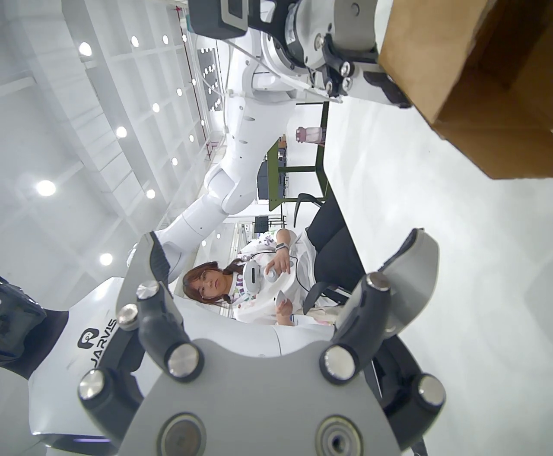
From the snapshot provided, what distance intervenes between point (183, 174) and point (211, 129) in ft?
6.15

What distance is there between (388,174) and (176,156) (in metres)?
6.43

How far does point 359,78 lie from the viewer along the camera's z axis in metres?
0.14

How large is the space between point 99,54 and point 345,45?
5.71 m

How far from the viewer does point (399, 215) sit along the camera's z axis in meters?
0.26

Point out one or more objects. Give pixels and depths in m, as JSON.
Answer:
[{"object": "high white gridded ceiling", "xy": [108, 64], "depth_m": 3.719}]

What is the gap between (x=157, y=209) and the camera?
5159 millimetres

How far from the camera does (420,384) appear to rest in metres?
0.06

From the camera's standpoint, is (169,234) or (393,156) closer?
(393,156)

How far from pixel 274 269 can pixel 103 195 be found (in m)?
4.96

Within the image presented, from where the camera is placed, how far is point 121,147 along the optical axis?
441.2 cm

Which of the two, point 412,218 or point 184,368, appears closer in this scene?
point 184,368

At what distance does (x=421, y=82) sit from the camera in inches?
3.92

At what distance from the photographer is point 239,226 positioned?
6.15 m

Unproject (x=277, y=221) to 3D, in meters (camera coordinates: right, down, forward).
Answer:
(0.032, 0.183, 5.548)

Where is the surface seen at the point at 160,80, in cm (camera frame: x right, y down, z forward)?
(-287.9, -331.1, 493.7)

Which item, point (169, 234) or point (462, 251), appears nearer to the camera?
point (462, 251)

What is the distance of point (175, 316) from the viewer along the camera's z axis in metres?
0.07
